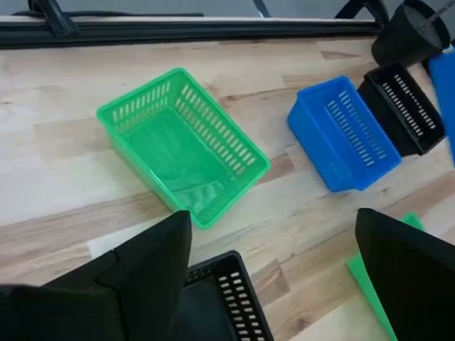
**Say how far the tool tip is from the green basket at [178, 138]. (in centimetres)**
28.8 centimetres.

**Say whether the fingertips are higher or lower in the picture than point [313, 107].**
Lower.

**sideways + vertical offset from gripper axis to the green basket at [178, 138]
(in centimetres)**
9.1 centimetres left / 3.9 centimetres down.

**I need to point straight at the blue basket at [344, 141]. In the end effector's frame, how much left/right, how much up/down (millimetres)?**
146 millimetres right / 73 millimetres down.

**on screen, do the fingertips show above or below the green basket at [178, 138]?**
Below.

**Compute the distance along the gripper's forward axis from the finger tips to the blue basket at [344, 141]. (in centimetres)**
38.8 centimetres.

